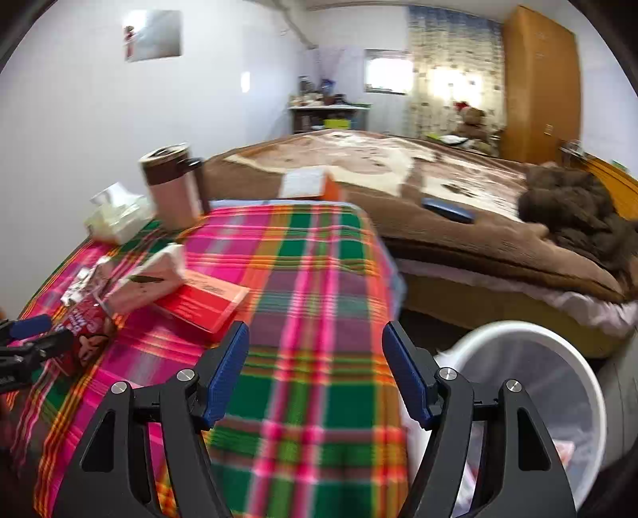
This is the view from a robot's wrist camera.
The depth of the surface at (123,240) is 1.1 ft.
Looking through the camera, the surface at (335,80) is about 6.9 ft away.
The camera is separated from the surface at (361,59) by 6.1 ft.
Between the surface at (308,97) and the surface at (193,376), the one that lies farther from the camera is the surface at (308,97).
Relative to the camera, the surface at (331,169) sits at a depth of 2.6 ft.
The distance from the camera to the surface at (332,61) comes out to 6.4 ft.
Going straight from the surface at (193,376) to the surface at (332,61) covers 9.6 ft.
